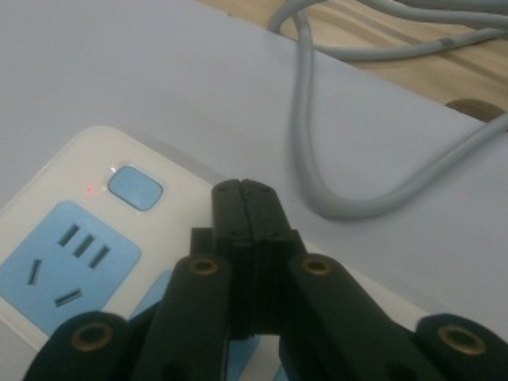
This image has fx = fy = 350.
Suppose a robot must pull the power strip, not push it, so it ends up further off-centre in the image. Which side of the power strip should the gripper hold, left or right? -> left
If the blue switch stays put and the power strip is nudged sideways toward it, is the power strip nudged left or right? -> right
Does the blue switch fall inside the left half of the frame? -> yes
